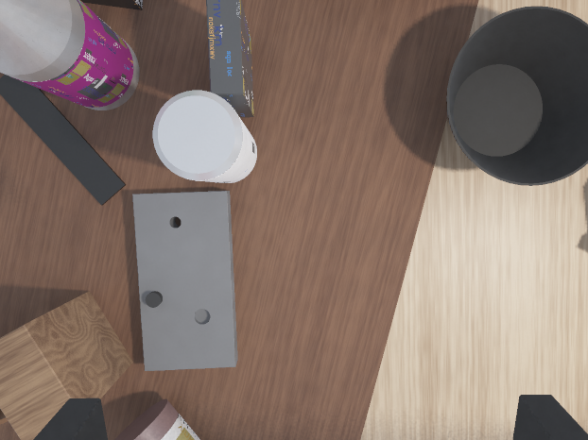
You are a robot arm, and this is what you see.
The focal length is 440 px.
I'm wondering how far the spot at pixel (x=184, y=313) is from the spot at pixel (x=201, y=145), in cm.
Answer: About 18 cm.
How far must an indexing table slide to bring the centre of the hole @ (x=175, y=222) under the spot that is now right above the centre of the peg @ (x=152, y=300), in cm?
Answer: About 7 cm.
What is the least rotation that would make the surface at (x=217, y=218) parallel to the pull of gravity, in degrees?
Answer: About 90 degrees.
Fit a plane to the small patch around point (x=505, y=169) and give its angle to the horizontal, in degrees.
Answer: About 66 degrees.
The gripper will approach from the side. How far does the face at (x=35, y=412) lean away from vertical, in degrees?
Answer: About 90 degrees.
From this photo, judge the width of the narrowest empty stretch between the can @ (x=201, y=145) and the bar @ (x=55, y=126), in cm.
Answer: About 7 cm.
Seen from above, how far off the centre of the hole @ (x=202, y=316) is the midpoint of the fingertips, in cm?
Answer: About 10 cm.
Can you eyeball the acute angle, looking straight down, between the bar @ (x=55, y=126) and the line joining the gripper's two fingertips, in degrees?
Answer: About 50 degrees.
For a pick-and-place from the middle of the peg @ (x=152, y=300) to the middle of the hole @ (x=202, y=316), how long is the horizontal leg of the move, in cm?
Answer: About 4 cm.
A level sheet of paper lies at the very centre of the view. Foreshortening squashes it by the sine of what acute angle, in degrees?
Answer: About 86 degrees.
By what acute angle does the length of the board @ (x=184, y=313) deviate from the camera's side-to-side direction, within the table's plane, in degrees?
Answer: About 88 degrees.
